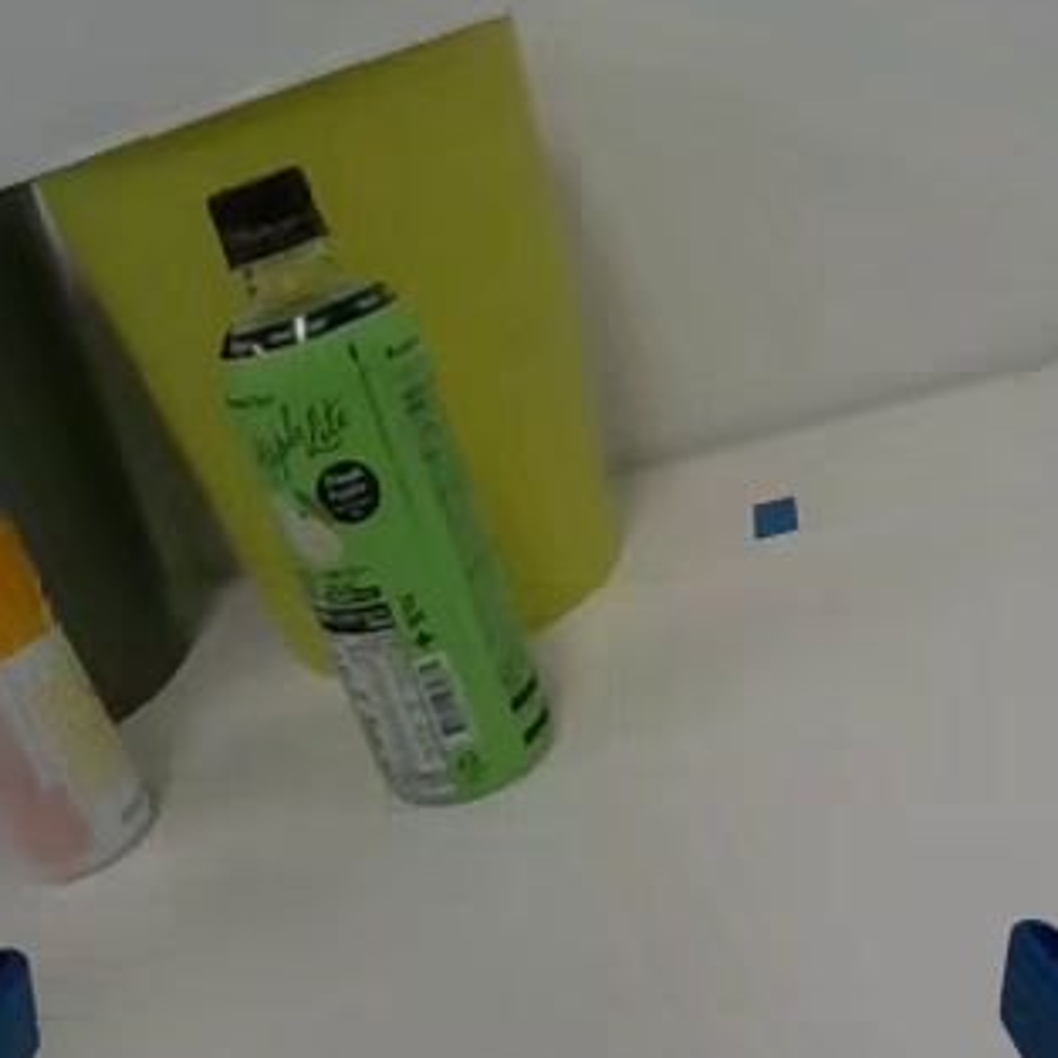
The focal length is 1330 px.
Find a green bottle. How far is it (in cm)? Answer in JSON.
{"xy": [376, 522], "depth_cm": 40.3}
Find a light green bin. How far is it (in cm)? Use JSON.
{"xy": [468, 201], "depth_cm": 48.0}
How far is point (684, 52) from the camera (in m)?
0.595
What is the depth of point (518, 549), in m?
0.539
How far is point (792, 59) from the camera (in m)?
0.594
